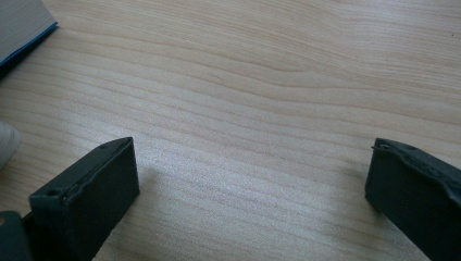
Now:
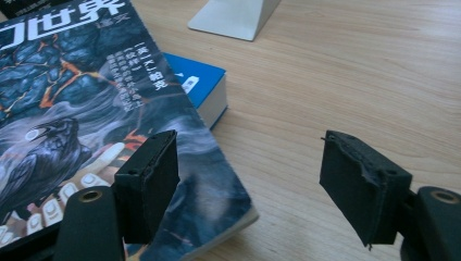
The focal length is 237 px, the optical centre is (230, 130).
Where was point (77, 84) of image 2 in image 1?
out of view
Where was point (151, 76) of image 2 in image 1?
out of view
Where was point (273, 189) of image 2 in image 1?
[99, 128]
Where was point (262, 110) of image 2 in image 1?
[107, 27]
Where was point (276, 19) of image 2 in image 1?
out of view
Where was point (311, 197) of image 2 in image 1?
[150, 133]
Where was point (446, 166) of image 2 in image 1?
[328, 80]
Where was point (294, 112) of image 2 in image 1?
[150, 27]
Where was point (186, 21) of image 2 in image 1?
out of view
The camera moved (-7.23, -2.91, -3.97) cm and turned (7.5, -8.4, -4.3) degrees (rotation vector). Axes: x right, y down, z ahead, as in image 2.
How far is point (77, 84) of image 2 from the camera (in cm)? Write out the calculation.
Same point in image 1: out of view, so can't triangulate
Depth ≈ 14.6 cm
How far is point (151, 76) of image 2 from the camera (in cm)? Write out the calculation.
Same point in image 1: out of view, so can't triangulate
Depth ≈ 14.2 cm
